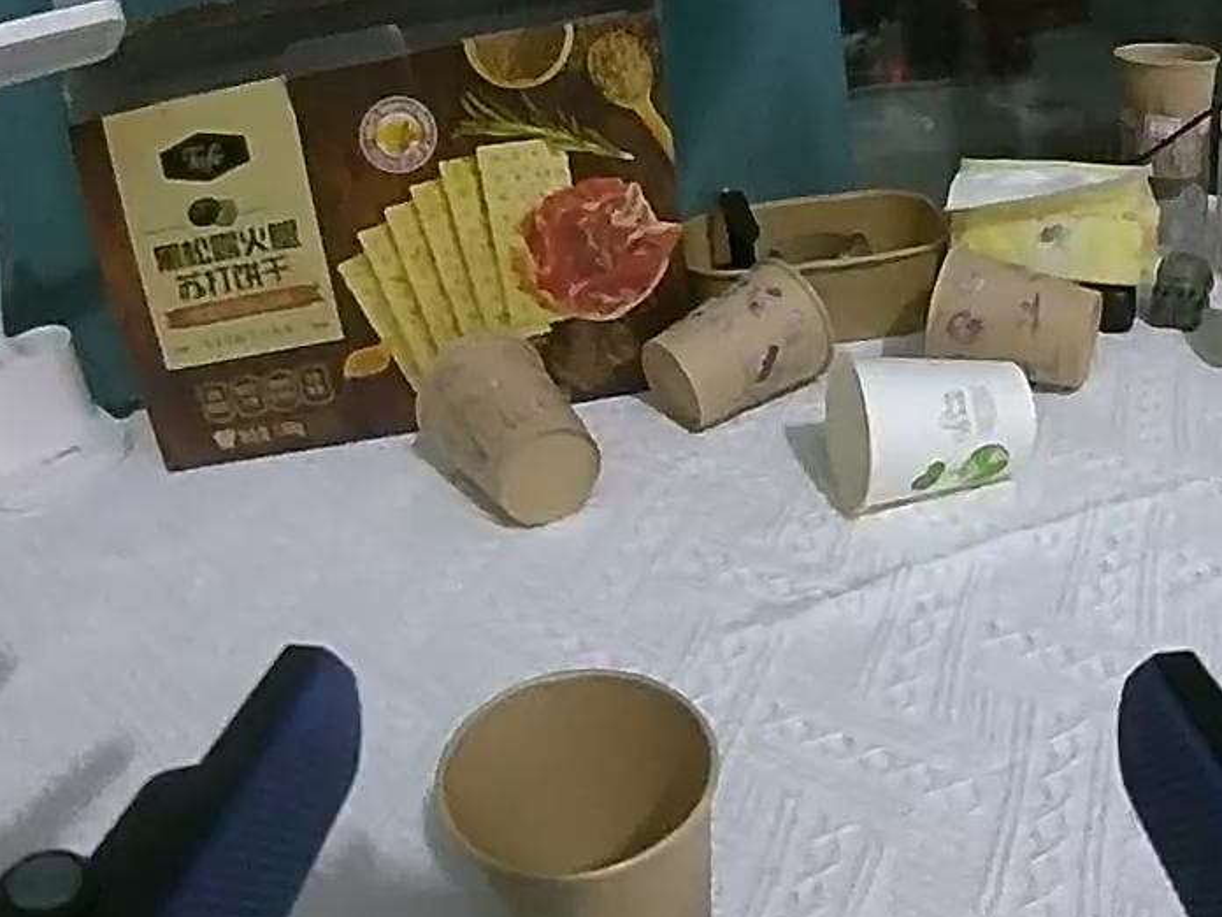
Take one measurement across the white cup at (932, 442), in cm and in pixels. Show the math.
Actual size ≈ 6.1 cm
Edge pixels: (932, 359), (932, 496)
Size in pixels = 496 - 359 = 137 px
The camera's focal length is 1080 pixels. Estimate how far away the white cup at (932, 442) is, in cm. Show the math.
Distance from the camera = focal length * actual size / size in pixels = 1080 * 6.1 / 137 = 48.1 cm
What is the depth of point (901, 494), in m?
0.477
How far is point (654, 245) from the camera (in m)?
0.590
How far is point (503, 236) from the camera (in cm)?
56.9
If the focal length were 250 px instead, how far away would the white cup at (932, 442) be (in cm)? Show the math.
Distance from the camera = focal length * actual size / size in pixels = 250 * 6.1 / 137 = 11.1 cm
